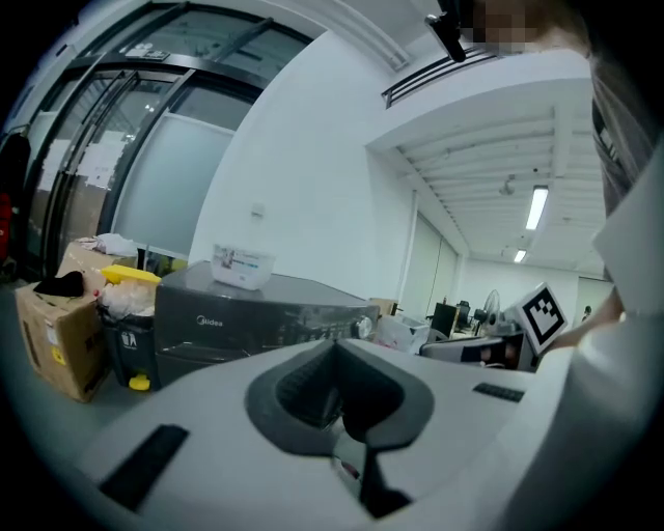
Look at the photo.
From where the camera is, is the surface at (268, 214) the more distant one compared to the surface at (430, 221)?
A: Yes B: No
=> B
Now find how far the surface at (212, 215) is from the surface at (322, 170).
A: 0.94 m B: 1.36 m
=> A
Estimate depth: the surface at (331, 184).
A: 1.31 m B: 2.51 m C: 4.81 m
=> A
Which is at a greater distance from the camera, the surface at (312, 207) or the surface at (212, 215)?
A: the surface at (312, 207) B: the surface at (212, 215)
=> A
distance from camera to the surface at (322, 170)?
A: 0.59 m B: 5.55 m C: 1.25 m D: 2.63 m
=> C
